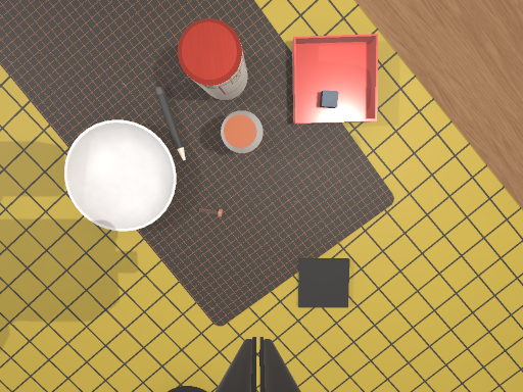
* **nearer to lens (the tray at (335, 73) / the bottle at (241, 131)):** the bottle
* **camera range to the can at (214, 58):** 316 millimetres
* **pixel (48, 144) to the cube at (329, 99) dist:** 333 millimetres
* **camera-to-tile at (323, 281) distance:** 478 millimetres
